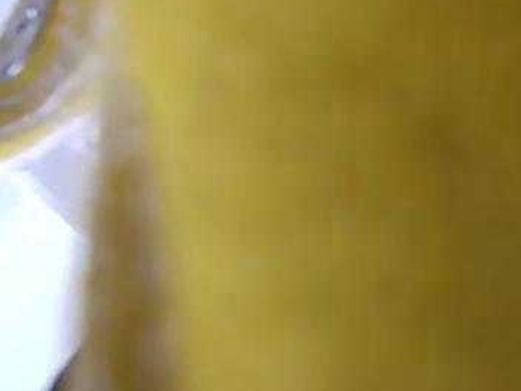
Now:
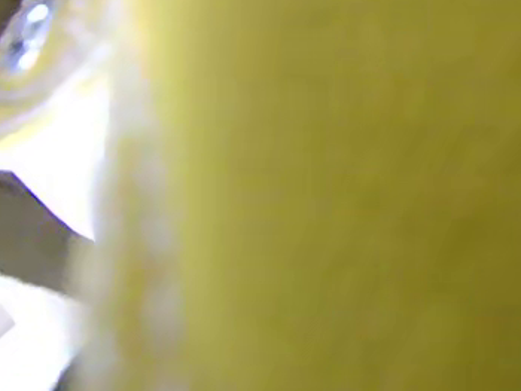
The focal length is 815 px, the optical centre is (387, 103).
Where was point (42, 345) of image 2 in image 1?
out of view
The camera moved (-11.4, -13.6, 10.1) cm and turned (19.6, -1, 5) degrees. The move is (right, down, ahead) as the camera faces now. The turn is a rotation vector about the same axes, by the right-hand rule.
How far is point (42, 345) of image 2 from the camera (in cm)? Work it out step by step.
In image 1: out of view, so can't triangulate
Depth ≈ 54.2 cm
